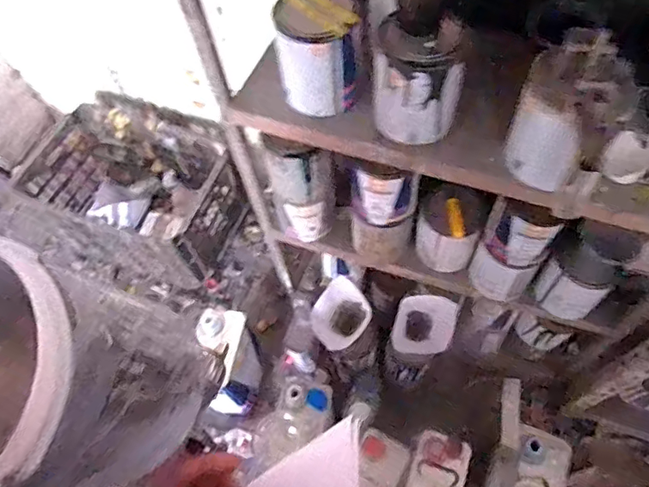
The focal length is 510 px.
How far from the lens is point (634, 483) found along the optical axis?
1.155 meters

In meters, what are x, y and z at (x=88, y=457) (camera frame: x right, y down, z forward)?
(-0.082, 0.074, 0.189)

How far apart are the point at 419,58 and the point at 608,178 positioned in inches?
11.04

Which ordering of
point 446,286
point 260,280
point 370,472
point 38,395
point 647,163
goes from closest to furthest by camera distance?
1. point 38,395
2. point 647,163
3. point 446,286
4. point 370,472
5. point 260,280

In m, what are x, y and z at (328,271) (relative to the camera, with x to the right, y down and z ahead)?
(0.013, 0.063, 1.186)

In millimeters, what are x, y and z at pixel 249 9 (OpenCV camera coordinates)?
(-158, -501, 1087)

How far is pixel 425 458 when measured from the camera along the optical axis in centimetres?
107.4

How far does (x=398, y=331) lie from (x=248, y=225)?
27.93 inches

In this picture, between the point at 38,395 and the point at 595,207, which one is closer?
the point at 38,395

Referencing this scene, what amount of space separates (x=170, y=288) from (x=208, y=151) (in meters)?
0.407

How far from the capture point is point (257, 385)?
1.365 m

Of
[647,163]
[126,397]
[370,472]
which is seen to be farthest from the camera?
[370,472]

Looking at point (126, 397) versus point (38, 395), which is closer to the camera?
point (38, 395)

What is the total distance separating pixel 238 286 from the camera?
152.5 cm

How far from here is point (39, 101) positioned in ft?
5.729

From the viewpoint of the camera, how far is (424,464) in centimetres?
106.8

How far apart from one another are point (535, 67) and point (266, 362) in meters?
1.087

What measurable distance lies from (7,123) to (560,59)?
5.678 feet

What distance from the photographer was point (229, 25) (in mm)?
1104

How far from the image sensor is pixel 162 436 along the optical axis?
0.232m

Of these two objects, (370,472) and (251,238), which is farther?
(251,238)

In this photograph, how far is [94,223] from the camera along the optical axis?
129.8 centimetres

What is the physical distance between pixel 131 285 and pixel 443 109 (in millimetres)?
1155
